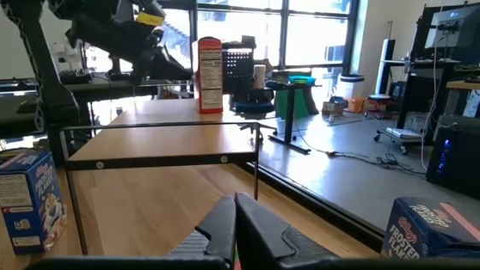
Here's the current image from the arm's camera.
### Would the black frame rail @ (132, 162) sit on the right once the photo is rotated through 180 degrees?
yes

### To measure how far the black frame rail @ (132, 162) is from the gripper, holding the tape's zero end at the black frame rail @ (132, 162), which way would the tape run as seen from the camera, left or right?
right

